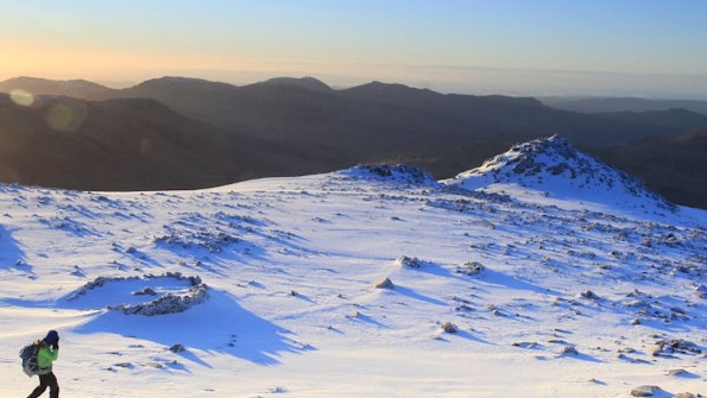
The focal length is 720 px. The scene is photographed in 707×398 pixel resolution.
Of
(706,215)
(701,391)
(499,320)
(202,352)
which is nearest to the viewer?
(701,391)

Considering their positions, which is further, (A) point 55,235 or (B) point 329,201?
(B) point 329,201

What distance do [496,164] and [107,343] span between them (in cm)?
4342

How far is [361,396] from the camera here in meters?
12.5

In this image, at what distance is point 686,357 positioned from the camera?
1491cm

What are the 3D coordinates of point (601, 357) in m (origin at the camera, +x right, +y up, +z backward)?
(5.20, -3.37, -15.05)

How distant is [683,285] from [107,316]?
691 inches

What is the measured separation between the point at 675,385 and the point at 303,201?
2414 centimetres

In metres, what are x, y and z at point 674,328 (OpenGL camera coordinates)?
(7.93, -3.29, -17.95)

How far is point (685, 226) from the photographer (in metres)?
41.9

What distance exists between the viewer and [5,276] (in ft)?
64.2

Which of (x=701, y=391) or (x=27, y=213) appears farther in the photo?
(x=27, y=213)

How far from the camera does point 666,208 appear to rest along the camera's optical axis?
48.6 m

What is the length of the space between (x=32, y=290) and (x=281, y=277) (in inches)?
272

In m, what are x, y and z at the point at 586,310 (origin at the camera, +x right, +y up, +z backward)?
(6.29, -3.11, -19.60)

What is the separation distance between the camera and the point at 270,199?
1383 inches

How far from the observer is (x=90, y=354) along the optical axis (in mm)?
14204

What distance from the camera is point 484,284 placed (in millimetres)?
21963

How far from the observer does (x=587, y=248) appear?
28652mm

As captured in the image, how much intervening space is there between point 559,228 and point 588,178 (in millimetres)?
21582

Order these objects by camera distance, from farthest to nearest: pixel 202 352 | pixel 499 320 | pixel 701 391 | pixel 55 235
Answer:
pixel 55 235
pixel 499 320
pixel 202 352
pixel 701 391

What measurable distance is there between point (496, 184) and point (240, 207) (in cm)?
2464

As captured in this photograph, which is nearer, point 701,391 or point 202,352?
point 701,391
